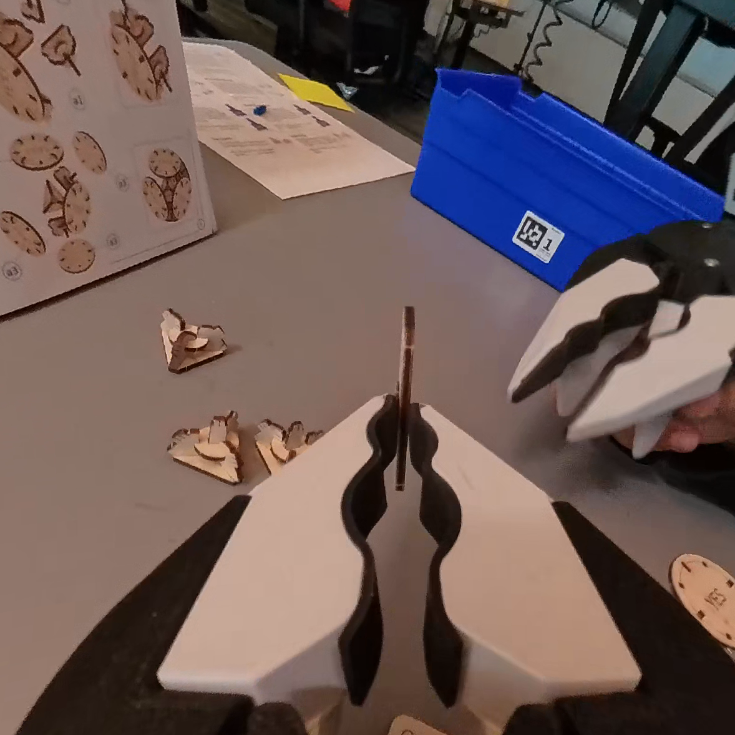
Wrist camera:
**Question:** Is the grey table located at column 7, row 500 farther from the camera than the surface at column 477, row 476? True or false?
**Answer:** true

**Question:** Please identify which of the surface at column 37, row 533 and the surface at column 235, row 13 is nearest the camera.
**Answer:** the surface at column 37, row 533

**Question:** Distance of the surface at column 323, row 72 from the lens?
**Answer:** 2362mm

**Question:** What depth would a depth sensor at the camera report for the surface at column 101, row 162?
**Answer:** 271mm

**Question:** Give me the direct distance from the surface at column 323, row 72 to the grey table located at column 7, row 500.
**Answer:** 2511mm

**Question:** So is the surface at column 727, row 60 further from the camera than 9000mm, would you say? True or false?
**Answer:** false

